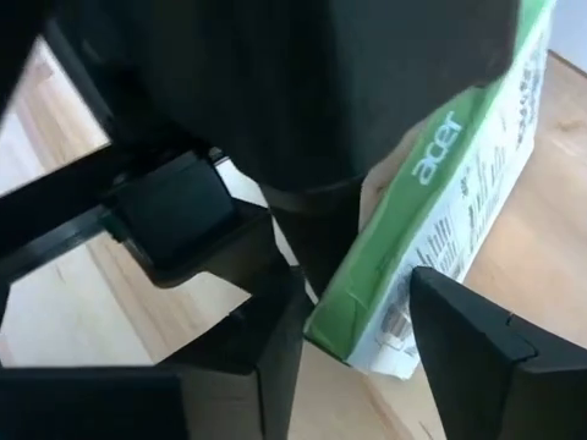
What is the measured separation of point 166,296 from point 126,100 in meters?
0.13

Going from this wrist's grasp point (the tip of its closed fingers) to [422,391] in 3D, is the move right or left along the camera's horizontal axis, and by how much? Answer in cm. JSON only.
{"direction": "right", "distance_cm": 3.1}

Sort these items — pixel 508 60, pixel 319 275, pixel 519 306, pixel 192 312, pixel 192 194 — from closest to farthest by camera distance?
pixel 508 60 < pixel 192 194 < pixel 319 275 < pixel 519 306 < pixel 192 312

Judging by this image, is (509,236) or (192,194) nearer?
(192,194)

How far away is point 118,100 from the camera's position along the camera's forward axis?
3.09 inches

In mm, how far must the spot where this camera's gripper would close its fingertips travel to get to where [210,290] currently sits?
98

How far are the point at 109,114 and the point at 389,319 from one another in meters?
0.08

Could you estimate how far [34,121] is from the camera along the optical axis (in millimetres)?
255

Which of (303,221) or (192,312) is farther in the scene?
(192,312)

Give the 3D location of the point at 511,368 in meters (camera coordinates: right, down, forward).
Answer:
(0.033, 0.023, 0.058)

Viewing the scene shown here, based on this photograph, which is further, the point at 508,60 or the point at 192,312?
the point at 192,312

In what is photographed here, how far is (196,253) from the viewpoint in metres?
0.09

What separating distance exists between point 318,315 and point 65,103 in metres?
0.23

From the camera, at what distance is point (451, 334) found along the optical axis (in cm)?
7.8

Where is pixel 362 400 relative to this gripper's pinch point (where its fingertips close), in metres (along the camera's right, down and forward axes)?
(0.008, 0.053, 0.047)

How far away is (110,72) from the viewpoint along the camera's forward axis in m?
0.07

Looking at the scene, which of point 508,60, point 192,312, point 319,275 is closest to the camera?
point 508,60

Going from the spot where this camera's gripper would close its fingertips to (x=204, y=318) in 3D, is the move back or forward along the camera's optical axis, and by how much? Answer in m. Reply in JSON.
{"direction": "forward", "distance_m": 0.075}

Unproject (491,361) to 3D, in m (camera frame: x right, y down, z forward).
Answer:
(0.033, 0.024, 0.064)

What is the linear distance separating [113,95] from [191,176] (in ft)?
0.07

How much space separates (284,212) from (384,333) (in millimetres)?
42

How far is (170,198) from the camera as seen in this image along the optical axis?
8.7 centimetres

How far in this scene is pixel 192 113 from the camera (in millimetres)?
54

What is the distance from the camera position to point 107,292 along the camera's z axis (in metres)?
0.20

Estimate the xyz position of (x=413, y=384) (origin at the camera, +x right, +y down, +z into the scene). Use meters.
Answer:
(0.048, 0.065, 0.152)

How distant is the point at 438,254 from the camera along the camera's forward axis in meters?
0.11

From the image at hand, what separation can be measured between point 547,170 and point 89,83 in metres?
0.18
